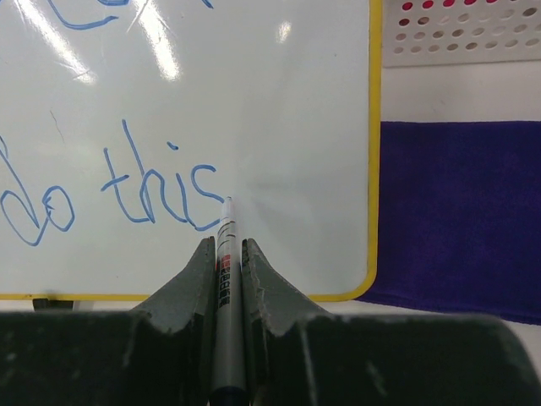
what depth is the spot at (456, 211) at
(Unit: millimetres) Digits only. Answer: 288
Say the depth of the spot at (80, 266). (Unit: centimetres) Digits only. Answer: 27.3
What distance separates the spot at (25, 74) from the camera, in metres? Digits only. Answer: 0.212
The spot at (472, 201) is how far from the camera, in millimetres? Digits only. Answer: 288
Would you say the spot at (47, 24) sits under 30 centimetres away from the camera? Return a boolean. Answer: true
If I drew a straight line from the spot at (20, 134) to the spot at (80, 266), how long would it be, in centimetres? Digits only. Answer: 10.7
